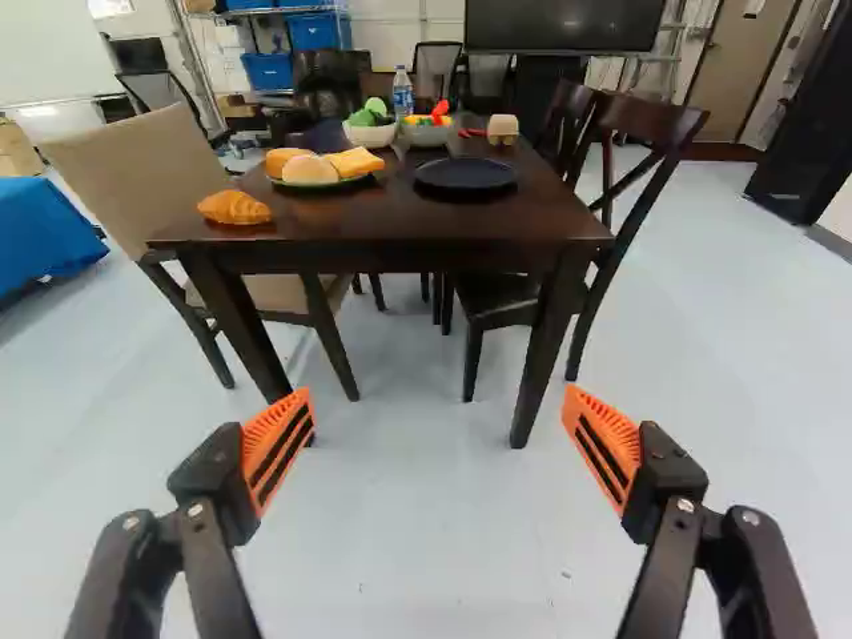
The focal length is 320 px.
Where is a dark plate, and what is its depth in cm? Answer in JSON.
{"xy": [447, 179], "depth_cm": 74.3}
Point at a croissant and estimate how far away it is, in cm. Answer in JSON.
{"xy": [226, 207], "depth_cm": 55.0}
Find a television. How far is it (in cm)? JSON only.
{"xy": [546, 27], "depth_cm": 282.6}
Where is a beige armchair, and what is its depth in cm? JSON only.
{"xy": [140, 172], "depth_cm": 77.1}
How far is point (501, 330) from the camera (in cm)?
141.5
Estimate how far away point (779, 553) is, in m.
0.09
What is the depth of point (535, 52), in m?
2.97
